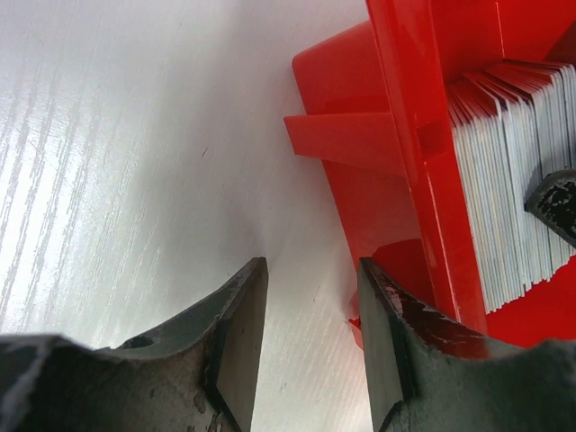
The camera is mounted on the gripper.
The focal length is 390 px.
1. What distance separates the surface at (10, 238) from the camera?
Maybe 0.125 m.
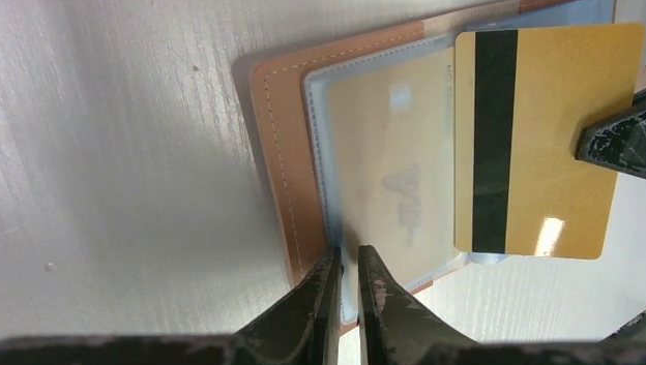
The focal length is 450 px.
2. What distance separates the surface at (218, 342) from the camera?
Maybe 0.033 m.
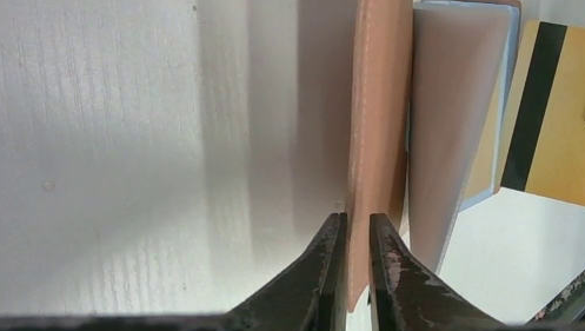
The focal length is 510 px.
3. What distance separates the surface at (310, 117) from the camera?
Maybe 0.180 m.
